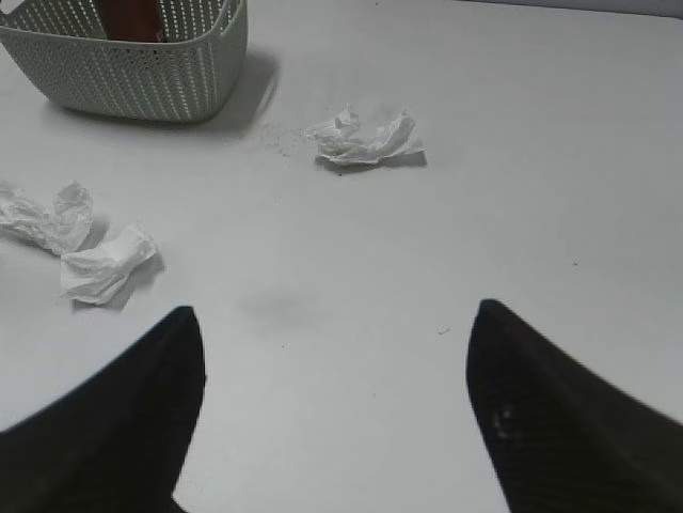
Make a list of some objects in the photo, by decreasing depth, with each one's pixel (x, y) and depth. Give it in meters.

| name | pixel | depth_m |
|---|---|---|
| brown object | [131, 20] | 0.530 |
| crumpled white tissue | [335, 139] | 0.441 |
| gray plastic basket | [62, 47] | 0.421 |
| crumpled white tissue | [61, 231] | 0.401 |
| crumpled white tissue | [94, 276] | 0.376 |

